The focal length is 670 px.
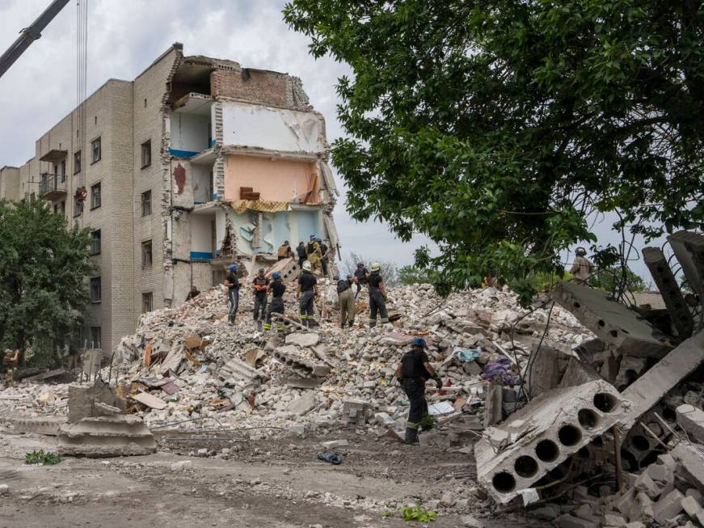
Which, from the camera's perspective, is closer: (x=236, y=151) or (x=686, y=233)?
(x=686, y=233)

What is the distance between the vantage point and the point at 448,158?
7.60 meters

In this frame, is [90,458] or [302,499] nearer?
[302,499]

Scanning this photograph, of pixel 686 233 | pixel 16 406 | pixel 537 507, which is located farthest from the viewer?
pixel 16 406

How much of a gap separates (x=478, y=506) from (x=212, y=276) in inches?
940

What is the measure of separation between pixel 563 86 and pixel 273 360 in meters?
10.3

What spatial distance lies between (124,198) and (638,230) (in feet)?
87.3

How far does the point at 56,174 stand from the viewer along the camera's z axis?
36661 millimetres

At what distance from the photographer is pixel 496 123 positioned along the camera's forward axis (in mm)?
8759

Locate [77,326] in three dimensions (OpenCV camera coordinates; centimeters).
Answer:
(-1295, 294, 3162)

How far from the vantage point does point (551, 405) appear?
20.5 ft

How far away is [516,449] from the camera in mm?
5470

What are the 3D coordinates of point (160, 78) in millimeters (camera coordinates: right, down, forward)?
(-8326, -8047, 29051)

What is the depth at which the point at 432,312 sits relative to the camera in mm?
17468

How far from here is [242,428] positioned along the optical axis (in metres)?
12.4

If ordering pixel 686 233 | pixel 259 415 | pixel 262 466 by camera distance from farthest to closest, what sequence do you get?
pixel 259 415, pixel 262 466, pixel 686 233

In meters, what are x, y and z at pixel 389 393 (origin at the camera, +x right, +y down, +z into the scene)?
(0.73, 2.54, 13.07)

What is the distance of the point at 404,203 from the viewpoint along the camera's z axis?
9.32m

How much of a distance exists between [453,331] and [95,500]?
9.64 m

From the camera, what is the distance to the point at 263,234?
92.7ft

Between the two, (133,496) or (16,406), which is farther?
(16,406)

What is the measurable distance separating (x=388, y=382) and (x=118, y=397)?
5.35 m

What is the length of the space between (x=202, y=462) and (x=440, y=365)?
563 cm
